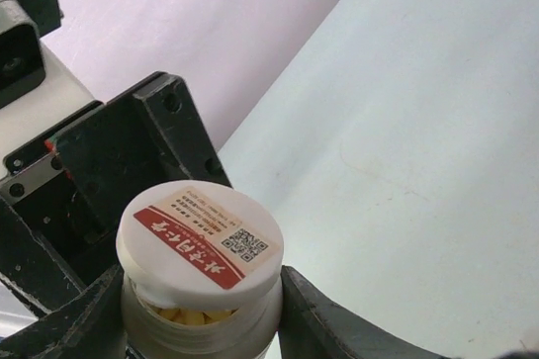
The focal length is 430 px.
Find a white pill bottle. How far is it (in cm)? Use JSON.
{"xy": [201, 242], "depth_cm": 11.0}
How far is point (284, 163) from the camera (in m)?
0.646
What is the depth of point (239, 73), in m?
0.776
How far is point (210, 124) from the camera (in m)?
0.802
